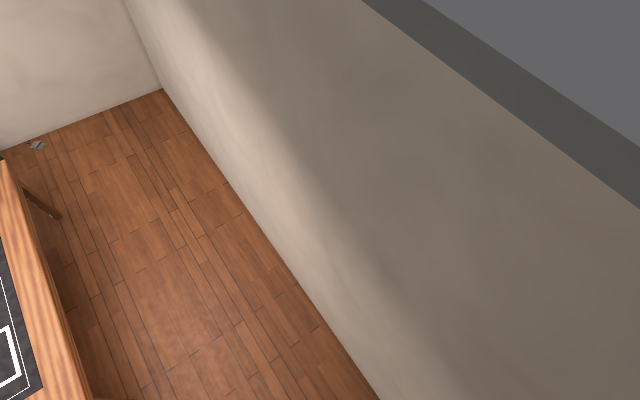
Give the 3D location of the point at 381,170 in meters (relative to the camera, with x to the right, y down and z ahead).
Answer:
(0.157, -0.075, 0.861)

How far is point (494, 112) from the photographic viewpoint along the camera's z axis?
51.2cm

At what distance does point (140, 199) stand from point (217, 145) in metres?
1.007

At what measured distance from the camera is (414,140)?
2.287ft

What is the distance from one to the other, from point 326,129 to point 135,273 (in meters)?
2.469

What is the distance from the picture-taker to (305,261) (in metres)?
2.158

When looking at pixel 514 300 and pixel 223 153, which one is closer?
pixel 514 300

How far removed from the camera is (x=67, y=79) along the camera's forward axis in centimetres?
322.1

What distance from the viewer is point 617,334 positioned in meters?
0.527

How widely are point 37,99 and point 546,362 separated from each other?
4210mm

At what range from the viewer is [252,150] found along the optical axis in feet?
6.119

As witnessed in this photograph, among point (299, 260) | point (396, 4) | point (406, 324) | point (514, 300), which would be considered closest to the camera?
point (396, 4)

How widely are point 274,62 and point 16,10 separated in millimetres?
2937

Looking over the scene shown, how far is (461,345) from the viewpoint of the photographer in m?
0.973

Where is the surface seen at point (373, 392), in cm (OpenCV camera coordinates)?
(38.0, 136.9, 240.1)

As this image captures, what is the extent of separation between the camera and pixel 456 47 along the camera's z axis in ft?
1.852

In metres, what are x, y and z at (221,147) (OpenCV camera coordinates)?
(-0.768, -0.409, 2.631)

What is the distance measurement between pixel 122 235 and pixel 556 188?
3205 millimetres

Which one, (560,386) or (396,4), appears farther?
(560,386)

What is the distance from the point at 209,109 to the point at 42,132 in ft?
7.795

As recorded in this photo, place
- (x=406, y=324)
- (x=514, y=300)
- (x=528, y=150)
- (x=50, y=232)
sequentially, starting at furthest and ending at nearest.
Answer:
1. (x=50, y=232)
2. (x=406, y=324)
3. (x=514, y=300)
4. (x=528, y=150)

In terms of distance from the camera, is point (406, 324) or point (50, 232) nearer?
point (406, 324)

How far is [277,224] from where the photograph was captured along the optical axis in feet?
7.587
